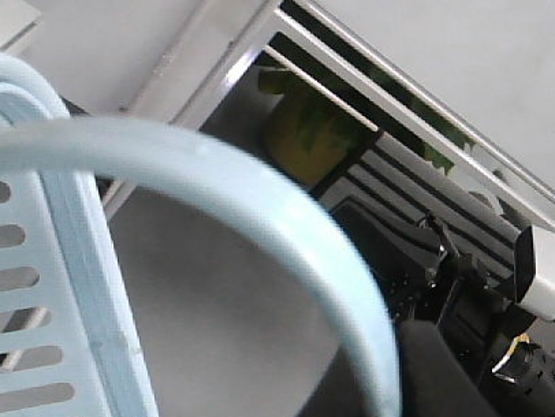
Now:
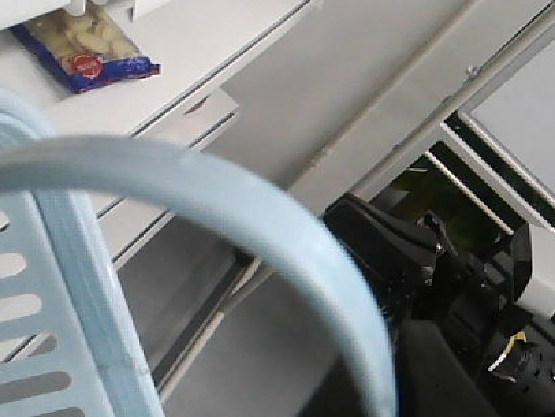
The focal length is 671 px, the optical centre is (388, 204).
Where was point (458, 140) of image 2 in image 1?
[301, 29]
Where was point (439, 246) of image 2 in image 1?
moved
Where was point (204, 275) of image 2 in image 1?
hidden
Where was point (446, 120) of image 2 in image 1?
[281, 6]
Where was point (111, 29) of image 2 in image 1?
out of view
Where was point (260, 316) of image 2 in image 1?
[128, 249]
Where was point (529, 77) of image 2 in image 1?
out of view
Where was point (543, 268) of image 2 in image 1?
moved
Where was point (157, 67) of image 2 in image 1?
out of view
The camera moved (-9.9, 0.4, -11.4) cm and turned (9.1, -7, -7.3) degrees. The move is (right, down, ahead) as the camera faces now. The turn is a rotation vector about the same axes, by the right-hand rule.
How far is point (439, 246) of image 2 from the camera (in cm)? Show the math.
In image 1: it moved, so can't triangulate
Depth by eye ≈ 45.6 cm
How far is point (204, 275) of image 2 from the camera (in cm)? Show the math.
In image 1: hidden, so can't triangulate
Depth by eye ≈ 153.6 cm
